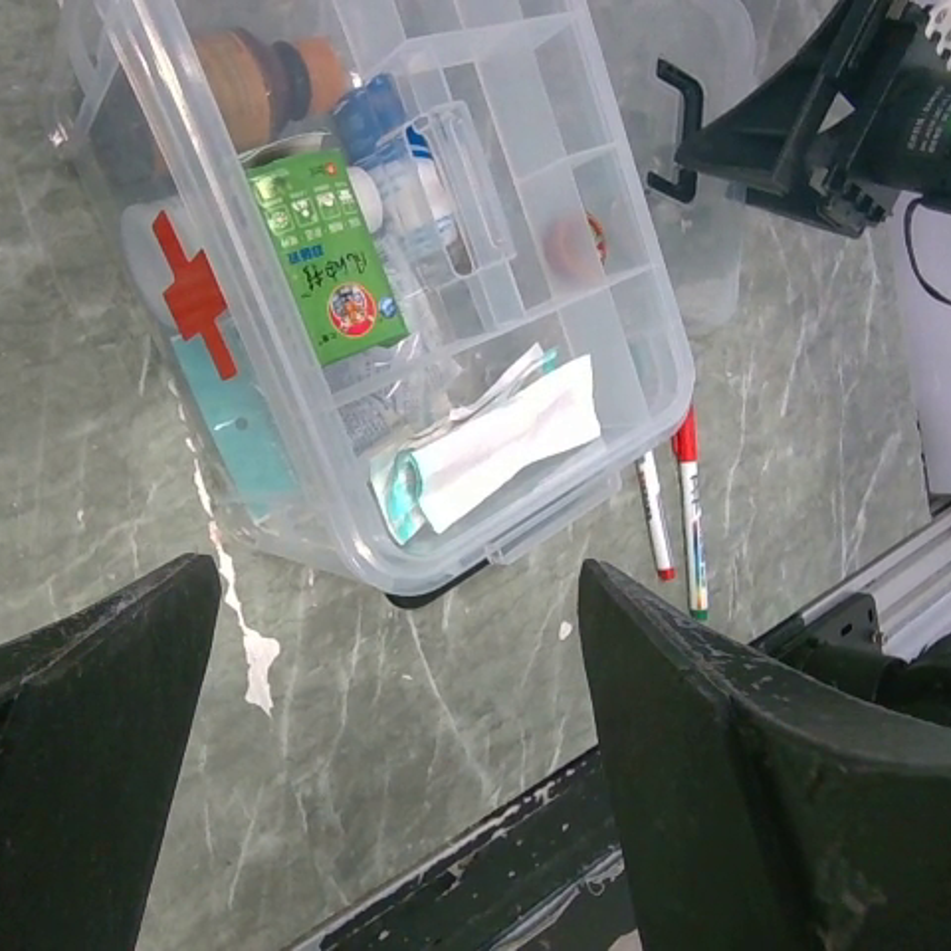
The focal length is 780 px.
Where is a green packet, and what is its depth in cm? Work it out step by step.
Location: (306, 199)
Edges: (291, 156), (363, 349)
Size in pixels = sqrt((363 - 291)**2 + (349 - 156)**2) = 206 px
Physical size ~ 5.5 cm
Distance from the camera = focal length * physical size / size in pixels = 780 * 5.5 / 206 = 20.8 cm
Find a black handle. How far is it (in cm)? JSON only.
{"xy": [680, 189], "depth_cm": 48.1}
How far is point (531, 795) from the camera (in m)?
0.417
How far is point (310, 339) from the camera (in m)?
0.209
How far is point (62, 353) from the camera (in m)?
0.293
